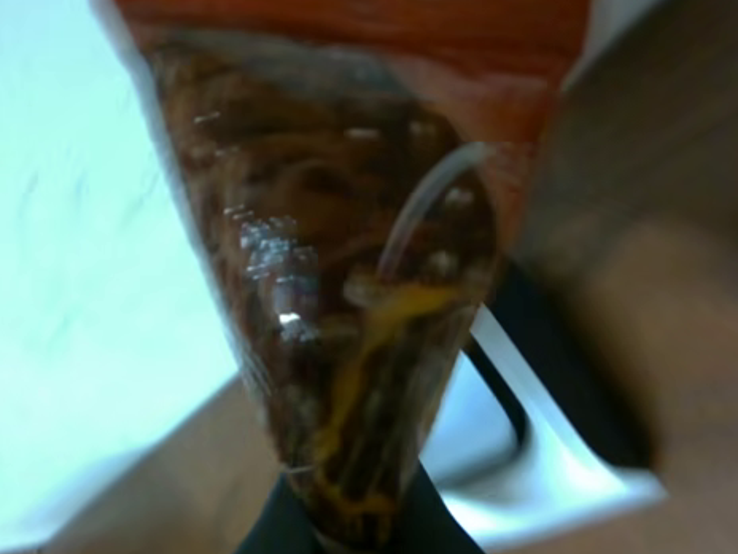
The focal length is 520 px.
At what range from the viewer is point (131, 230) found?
0.734 ft

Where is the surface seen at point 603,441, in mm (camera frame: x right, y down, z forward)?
(87, 62, 198)

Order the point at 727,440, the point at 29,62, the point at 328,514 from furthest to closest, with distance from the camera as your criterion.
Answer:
1. the point at 727,440
2. the point at 29,62
3. the point at 328,514

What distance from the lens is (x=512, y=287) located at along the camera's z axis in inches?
9.19

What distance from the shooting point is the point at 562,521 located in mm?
211

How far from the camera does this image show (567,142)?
227mm

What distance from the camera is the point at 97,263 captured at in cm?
23.5

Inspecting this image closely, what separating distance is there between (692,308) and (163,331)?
26.9 centimetres

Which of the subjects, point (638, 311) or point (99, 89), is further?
point (638, 311)

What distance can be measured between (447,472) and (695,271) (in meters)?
0.135

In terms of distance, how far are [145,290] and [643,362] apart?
0.232m

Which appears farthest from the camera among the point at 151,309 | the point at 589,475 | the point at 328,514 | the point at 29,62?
the point at 151,309

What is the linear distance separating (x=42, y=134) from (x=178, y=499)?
34.8 centimetres

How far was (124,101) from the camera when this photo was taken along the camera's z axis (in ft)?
0.560

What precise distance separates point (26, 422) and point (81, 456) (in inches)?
4.36

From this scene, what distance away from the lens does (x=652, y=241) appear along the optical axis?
7.87 inches

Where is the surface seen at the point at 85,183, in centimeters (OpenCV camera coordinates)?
(-11.0, -3.6, 19.3)

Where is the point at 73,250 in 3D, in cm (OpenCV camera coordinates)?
(-13.2, -1.2, 22.2)

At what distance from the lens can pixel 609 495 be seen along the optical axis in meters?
0.199

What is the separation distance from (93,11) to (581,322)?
8.08 inches

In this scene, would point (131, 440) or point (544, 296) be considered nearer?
point (544, 296)

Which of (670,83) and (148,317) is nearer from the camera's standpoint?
(670,83)

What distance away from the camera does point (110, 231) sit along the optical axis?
22.0cm
